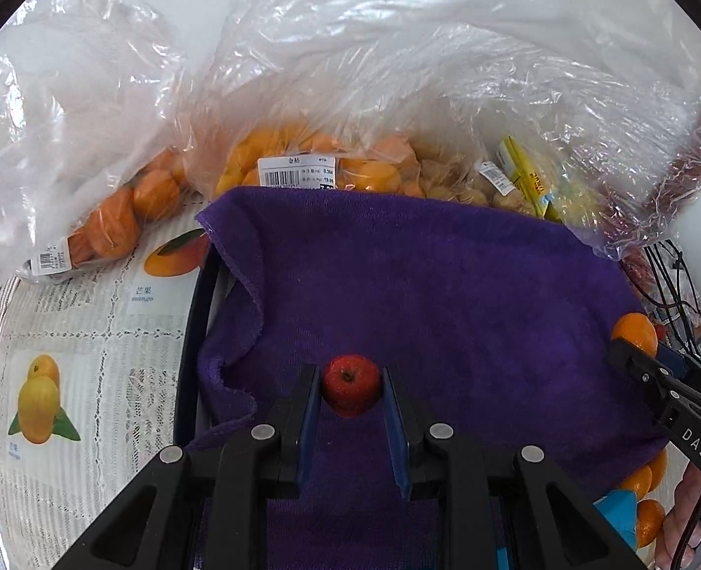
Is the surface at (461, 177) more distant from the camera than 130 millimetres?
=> yep
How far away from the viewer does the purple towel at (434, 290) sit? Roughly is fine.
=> 196 millimetres
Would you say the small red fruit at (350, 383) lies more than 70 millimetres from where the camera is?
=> yep
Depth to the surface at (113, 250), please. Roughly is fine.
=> 168 millimetres
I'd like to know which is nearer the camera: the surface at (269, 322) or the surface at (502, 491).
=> the surface at (502, 491)
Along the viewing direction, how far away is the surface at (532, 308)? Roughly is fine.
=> 200 millimetres
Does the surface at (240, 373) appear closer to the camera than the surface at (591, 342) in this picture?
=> yep
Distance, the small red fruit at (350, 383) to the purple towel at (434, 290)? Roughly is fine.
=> 108 millimetres
